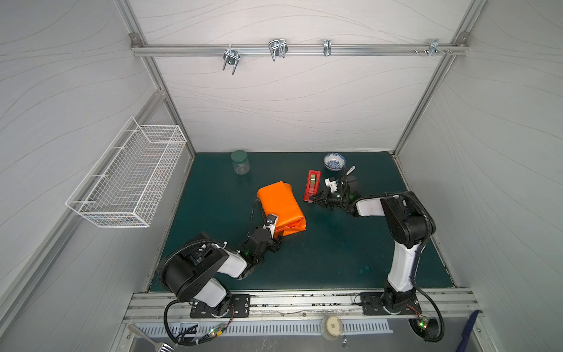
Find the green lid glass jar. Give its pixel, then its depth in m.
(240, 158), 1.077 m
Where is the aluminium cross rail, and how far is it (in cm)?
(137, 49), 78.7 cm
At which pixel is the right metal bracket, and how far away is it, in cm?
(434, 47), 78.6 cm
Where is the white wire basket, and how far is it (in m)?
(130, 185), 0.704 m
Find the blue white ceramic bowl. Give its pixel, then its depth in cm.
(333, 162), 118.3 cm
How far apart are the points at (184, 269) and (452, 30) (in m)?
1.18
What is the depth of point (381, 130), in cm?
118.0
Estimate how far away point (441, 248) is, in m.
0.94
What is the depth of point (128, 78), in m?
0.77
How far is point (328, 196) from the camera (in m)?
0.90
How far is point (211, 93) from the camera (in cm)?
99.0
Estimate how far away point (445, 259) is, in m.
0.91
